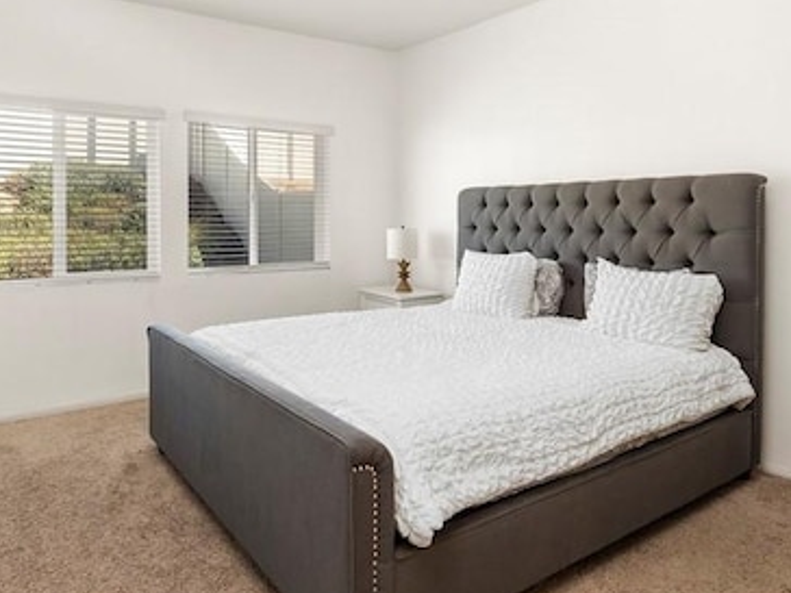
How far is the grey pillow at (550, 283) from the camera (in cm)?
360.2
